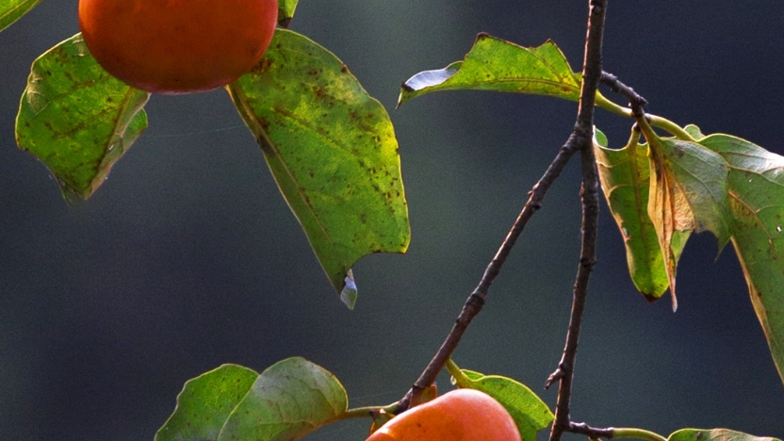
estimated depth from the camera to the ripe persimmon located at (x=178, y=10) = 80.1 centimeters
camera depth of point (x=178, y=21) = 80.0 centimeters
